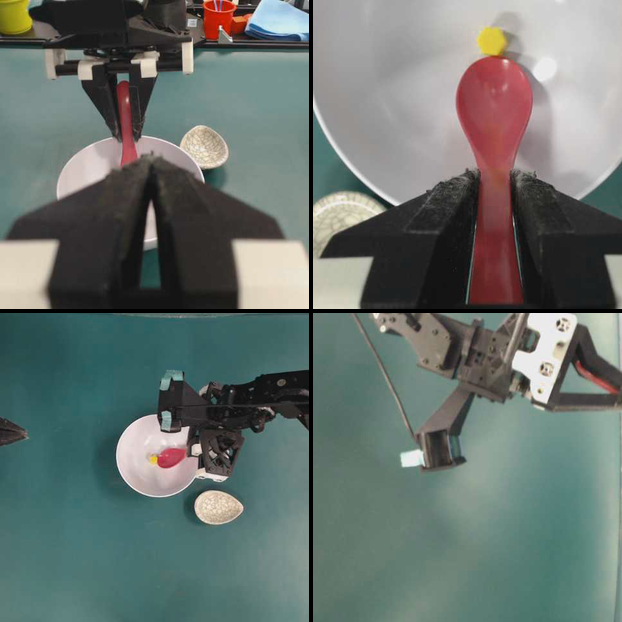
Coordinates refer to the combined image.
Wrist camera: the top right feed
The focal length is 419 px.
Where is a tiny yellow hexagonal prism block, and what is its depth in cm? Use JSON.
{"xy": [490, 40], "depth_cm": 20.4}
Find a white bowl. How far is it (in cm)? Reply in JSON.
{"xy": [375, 96], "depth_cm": 20.2}
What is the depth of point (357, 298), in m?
0.069
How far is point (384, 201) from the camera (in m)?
0.245
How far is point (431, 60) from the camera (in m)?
0.219
